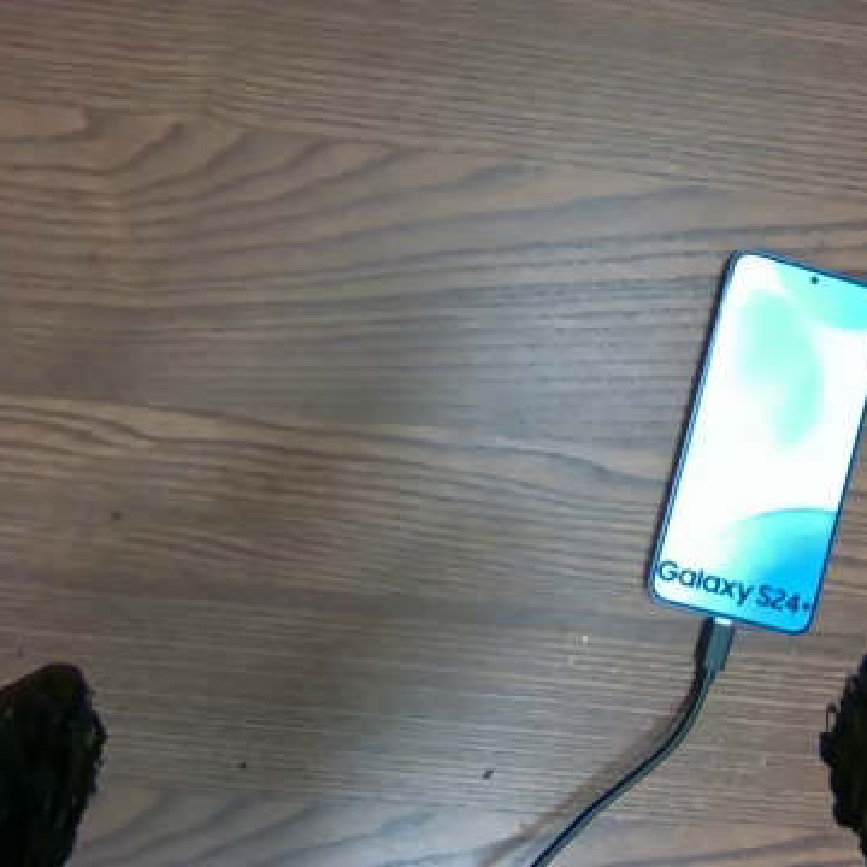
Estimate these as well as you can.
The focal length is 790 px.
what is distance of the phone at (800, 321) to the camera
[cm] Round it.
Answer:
34 centimetres
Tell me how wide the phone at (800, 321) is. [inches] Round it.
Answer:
3 inches
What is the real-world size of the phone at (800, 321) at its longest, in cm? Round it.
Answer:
16 centimetres
